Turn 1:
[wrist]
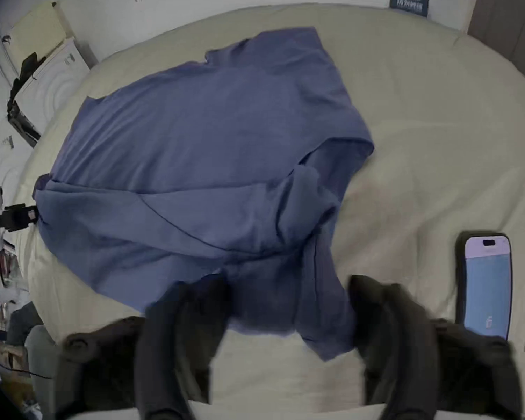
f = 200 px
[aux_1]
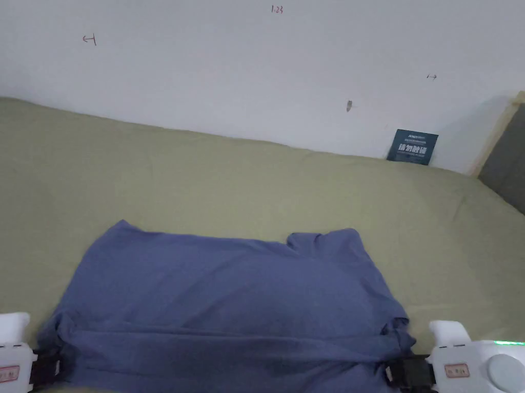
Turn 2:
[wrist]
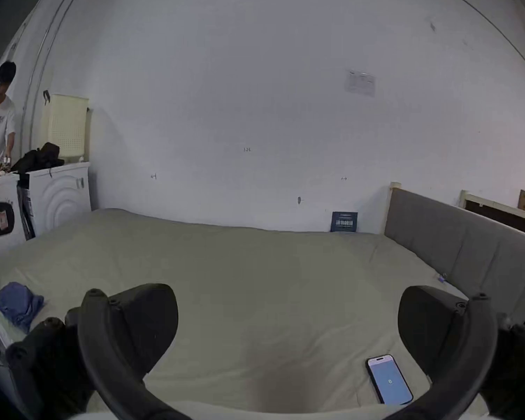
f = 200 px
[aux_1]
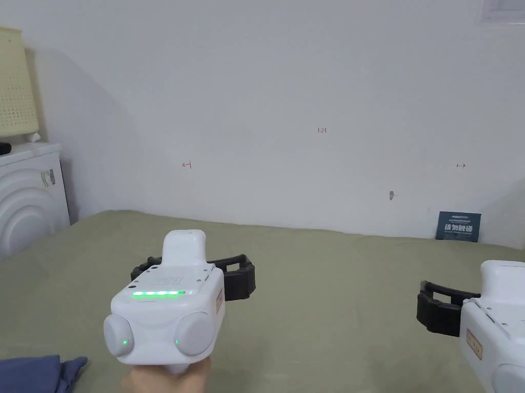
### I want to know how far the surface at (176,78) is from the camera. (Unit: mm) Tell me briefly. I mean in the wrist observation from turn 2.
1029 mm.

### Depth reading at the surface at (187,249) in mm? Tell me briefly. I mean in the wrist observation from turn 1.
Depth: 193 mm.

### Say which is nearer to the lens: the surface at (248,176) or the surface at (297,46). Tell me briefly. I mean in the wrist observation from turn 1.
Should be the surface at (248,176).

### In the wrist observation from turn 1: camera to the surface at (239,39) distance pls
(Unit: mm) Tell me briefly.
311 mm.

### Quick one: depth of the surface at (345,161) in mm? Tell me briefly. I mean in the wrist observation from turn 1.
Roughly 148 mm.

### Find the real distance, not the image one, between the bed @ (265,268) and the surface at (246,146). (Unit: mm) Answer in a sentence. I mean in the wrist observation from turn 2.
I'd say 715 mm.

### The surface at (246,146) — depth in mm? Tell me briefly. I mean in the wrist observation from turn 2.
Roughly 1131 mm from the viewpoint.

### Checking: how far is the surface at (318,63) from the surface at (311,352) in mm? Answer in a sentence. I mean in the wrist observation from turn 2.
It's about 1389 mm.

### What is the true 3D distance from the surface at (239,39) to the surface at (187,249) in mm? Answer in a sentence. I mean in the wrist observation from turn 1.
It comes to 407 mm.

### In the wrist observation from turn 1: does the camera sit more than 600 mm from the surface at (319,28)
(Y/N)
N

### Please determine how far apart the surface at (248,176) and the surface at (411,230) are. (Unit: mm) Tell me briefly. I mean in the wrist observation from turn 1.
Around 138 mm.

